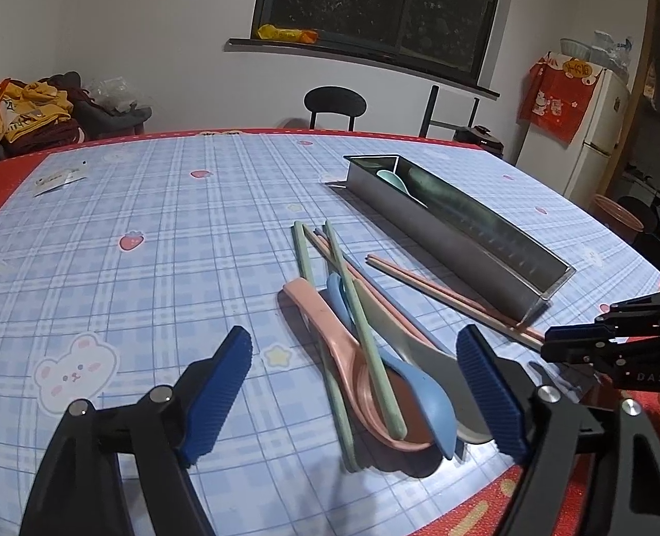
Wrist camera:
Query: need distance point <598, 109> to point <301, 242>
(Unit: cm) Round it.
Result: 193 centimeters
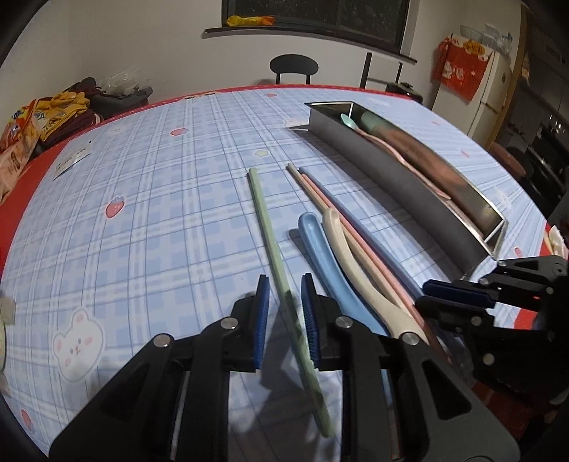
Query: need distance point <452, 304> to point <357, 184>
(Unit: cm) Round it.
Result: 15 centimeters
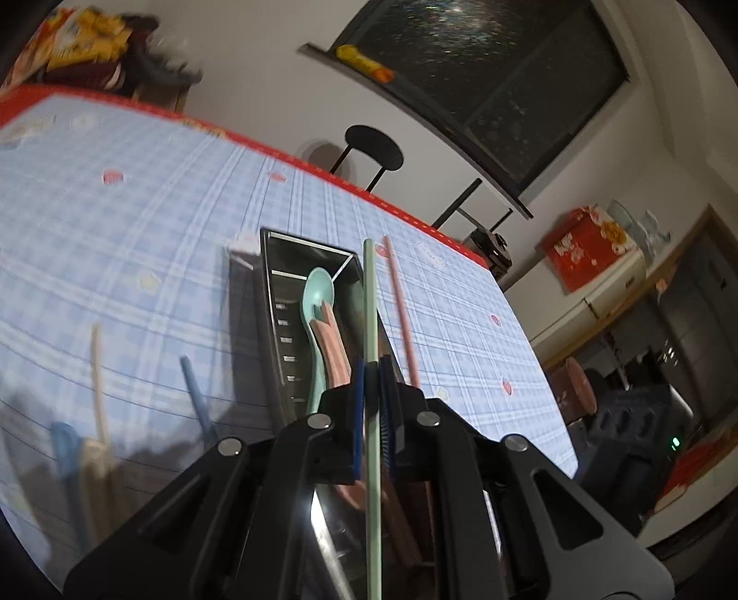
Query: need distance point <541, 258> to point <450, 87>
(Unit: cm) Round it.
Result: 131 centimeters
